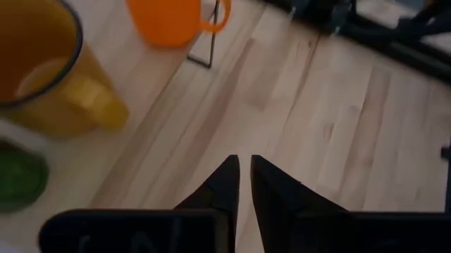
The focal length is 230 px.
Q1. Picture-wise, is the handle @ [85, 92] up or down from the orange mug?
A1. down

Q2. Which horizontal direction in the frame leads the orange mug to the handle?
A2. left

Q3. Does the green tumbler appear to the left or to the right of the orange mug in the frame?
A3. left

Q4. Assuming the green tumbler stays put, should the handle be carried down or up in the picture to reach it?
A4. down

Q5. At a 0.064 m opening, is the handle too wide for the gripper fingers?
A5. no

